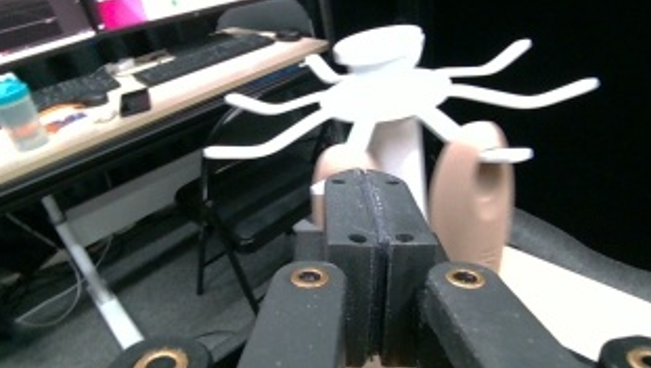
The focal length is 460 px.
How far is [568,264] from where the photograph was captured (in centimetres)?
136.7

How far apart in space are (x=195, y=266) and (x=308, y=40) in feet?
3.12

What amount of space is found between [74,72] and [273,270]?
98.5 cm

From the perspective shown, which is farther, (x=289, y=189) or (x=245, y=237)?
(x=289, y=189)

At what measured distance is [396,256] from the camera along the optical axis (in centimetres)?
8.4

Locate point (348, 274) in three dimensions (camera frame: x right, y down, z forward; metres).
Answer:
(0.004, 0.017, 0.085)

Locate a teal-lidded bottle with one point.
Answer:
(15,109)

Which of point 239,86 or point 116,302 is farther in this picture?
point 116,302

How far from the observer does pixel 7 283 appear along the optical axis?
1.85 meters

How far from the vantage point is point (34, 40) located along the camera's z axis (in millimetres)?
1332

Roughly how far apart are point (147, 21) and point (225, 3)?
28.1 centimetres

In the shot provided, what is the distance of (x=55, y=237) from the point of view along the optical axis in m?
1.76

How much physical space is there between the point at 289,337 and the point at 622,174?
1405 millimetres

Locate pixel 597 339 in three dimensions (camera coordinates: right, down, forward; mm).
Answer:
(321, 184, 519)

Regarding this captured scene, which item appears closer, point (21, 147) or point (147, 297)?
point (21, 147)

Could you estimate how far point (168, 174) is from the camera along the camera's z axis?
1672 mm

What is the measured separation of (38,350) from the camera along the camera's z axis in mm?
1508

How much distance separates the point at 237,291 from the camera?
161.1cm
